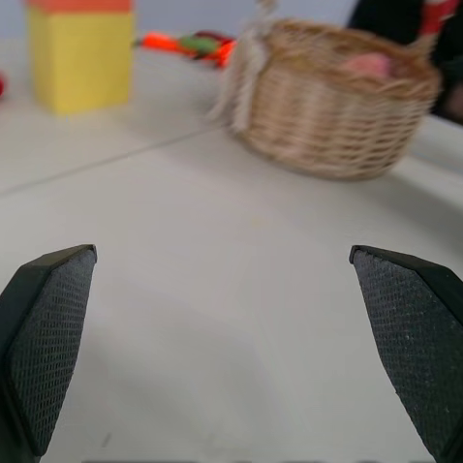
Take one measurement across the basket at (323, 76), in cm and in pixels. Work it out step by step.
Physical span ≈ 19.6 cm
Edges: (228, 60), (437, 96)
Span in pixels = √((437 − 228)² + (96 − 60)²) = 212 px
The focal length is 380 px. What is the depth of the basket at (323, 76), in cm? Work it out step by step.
Depth = focal length × physical span / span in pixels = 380 × 19.6 / 212 = 35.1 cm
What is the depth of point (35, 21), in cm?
36.5
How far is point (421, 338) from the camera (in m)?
0.073
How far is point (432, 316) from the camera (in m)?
0.070
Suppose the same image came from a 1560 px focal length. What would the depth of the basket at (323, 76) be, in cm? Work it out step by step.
Depth = focal length × physical span / span in pixels = 1560 × 19.6 / 212 = 144.2 cm
